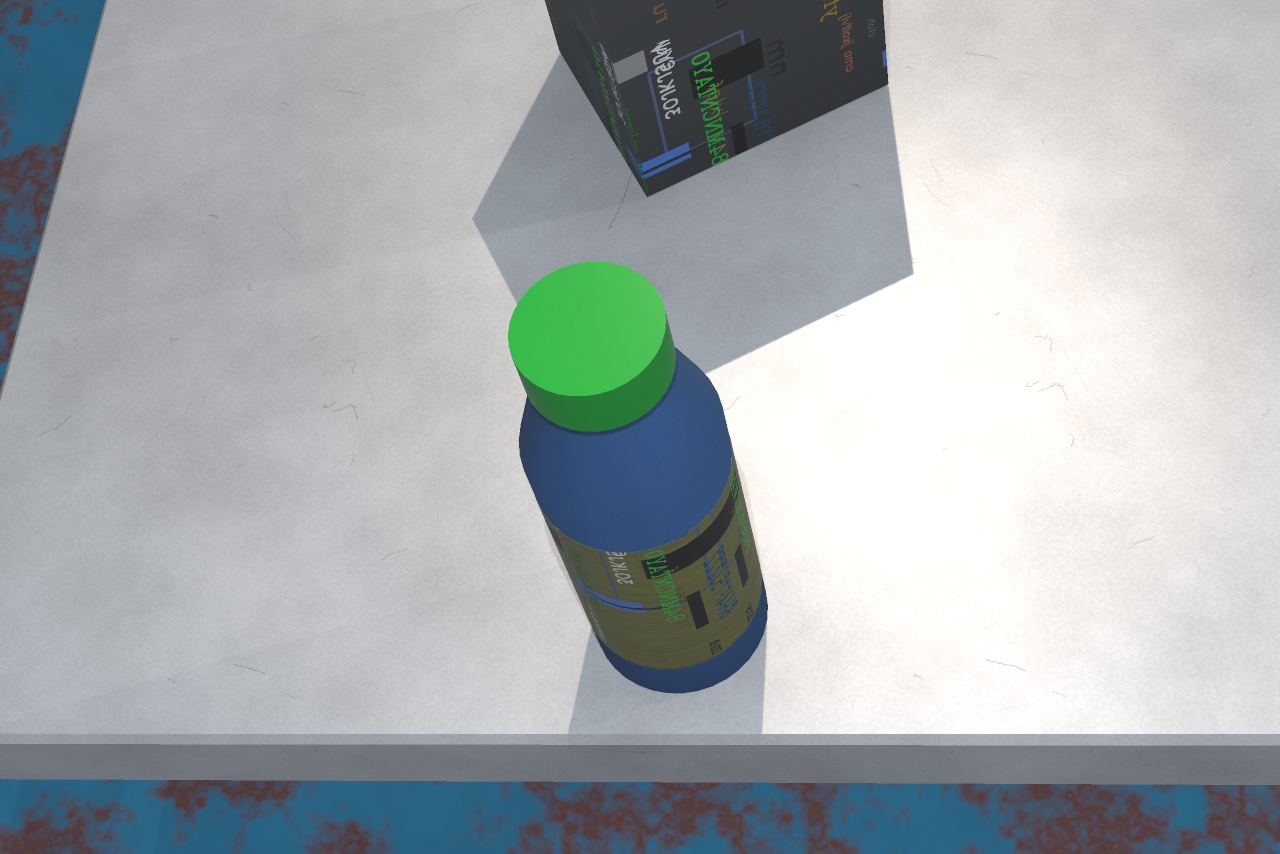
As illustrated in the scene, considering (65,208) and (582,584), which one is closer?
(582,584)

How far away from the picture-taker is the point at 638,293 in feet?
1.158

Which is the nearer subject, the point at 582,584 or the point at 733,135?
the point at 582,584

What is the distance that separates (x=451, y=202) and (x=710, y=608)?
0.173 m

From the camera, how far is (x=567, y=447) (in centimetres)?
36.3

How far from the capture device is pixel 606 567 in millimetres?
392

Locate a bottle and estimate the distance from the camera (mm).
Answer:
[636, 479], 366 mm

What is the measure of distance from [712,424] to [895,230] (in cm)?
15.1

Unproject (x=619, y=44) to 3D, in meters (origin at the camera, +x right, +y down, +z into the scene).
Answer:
(-0.005, -0.096, 0.472)

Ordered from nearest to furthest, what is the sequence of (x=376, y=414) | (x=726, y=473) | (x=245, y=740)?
(x=726, y=473)
(x=245, y=740)
(x=376, y=414)

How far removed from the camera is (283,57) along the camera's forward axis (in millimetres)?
574

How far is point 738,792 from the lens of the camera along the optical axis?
121.4cm

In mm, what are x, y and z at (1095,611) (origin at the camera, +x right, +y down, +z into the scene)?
(107, 43, 442)

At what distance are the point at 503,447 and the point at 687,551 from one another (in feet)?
0.370

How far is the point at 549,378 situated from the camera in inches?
13.64

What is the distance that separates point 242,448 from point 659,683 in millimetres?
137

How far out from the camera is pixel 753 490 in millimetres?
473

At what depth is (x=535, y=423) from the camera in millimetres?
368
